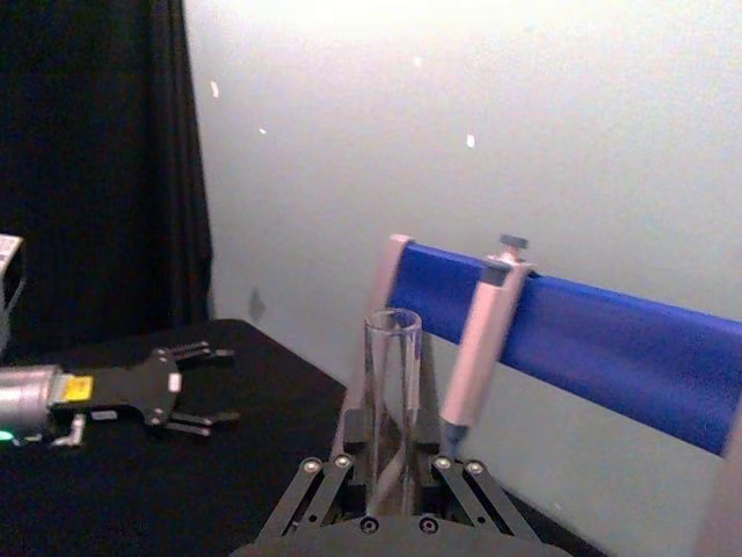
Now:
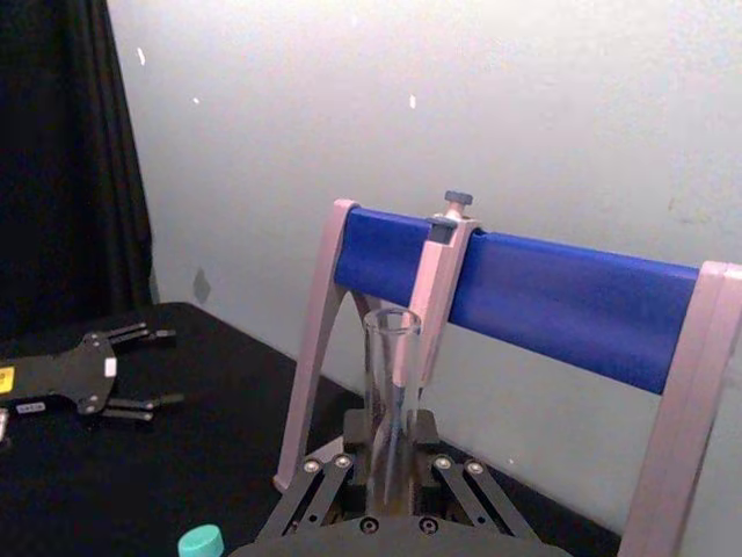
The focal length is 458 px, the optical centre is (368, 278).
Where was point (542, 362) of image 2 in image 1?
[592, 404]
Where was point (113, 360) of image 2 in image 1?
[177, 376]
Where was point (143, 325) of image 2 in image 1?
[204, 344]
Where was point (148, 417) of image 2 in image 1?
[206, 432]
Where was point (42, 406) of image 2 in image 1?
[114, 415]
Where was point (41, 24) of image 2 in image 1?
[130, 64]
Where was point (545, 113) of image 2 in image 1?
[602, 158]
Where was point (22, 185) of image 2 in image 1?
[103, 206]
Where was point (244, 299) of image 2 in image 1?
[296, 321]
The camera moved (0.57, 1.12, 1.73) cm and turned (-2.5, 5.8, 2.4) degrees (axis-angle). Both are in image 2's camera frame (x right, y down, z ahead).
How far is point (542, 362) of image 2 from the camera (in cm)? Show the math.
In image 1: (592, 404)
Lens distortion: small
Without the rotation = (592, 404) rotated by (2.5, -5.8, -2.4) degrees = (539, 370)
Shift in y = 370 - 362 = 8 px, too small to triangulate
Depth ≈ 41.7 cm
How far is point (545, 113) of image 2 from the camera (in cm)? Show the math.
In image 1: (602, 158)
Lens distortion: small
Without the rotation = (602, 158) rotated by (2.5, -5.8, -2.4) degrees = (543, 134)
Shift in y = 134 - 113 = 21 px
Pixels from centre = 134 - 278 = -144 px
Depth = (focal length * move down - pixels from centre * move ahead) / shift = (458 * 1.12 - (-144) * 1.73) / 21 = (512.96 - (-249.12)) / 21 = 762.08 / 21 = 36.3 cm
